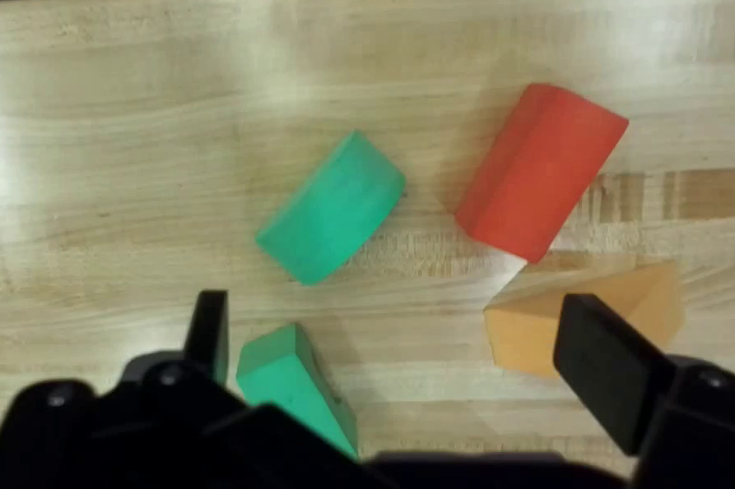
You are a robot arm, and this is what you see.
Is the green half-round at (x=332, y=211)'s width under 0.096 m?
Yep.

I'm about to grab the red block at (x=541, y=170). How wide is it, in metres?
0.048 m.

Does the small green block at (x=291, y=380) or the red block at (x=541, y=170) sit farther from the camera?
The small green block.

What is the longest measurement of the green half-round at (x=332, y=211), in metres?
0.076 m.

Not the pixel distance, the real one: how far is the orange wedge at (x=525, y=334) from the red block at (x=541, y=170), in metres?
0.097 m.

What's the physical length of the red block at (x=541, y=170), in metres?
0.076 m.

